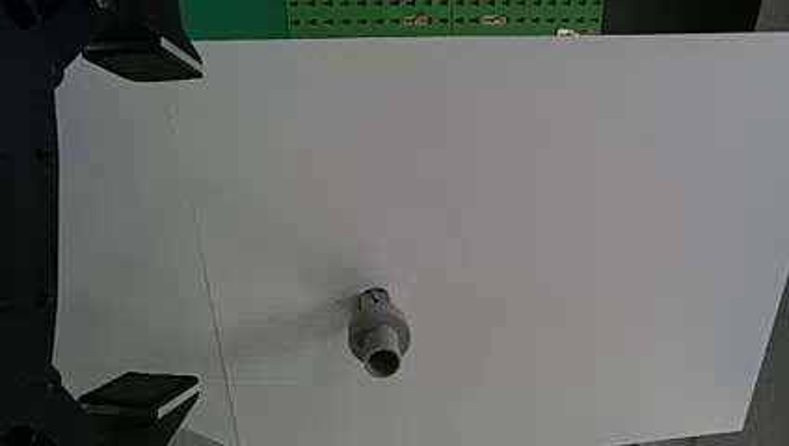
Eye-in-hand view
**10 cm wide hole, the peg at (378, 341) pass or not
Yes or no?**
Yes

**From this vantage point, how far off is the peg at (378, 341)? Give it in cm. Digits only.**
39.0

